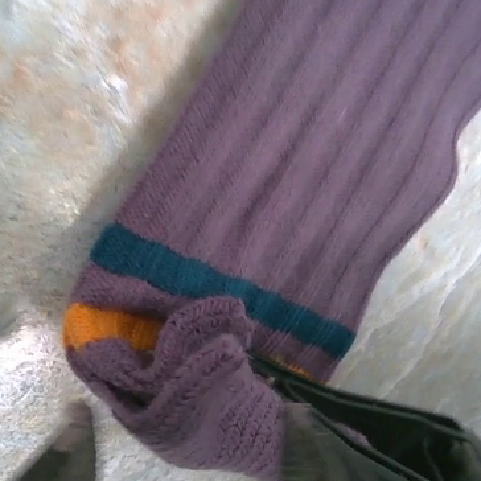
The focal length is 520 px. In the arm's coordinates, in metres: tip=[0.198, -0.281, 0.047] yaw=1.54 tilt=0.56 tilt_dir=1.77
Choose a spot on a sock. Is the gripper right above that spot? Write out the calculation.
Sock: pixel (307, 159)
Where the gripper would land: (165, 409)
Gap right in the picture ~ 0.058 m
Gap up in the picture ~ 0.040 m
Picture right, in the arm's axes = (cos(yaw), sin(yaw)) = (cos(1.54), sin(1.54)) = (0.031, 1.000)
Picture up, in the arm's axes = (-sin(yaw), cos(yaw)) = (-1.000, 0.031)
Move = gap right * picture right + gap up * picture up = 0.058 * (0.031, 1.000) + 0.040 * (-1.000, 0.031) = (-0.038, 0.059) m
Goal = tip + move = (0.198, -0.281) + (-0.038, 0.059) = (0.160, -0.222) m
Distance to move = sqrt((-0.038)**2 + 0.059**2) = 0.070 m
Lined up (within 0.02 m)? 0.070 >= 0.02, so no
